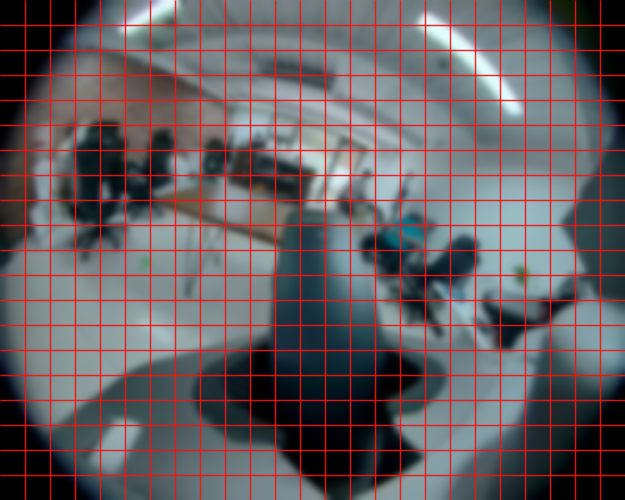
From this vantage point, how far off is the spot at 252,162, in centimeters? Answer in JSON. {"answer_cm": 162}
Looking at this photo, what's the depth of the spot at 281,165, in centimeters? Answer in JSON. {"answer_cm": 214}
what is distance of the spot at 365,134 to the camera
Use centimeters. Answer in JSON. {"answer_cm": 338}
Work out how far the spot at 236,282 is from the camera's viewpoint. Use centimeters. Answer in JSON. {"answer_cm": 106}
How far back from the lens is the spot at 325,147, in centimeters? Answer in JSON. {"answer_cm": 394}
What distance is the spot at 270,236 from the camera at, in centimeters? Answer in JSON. {"answer_cm": 50}
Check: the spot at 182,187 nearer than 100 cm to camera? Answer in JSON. {"answer": false}
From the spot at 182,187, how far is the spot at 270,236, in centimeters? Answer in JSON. {"answer_cm": 328}
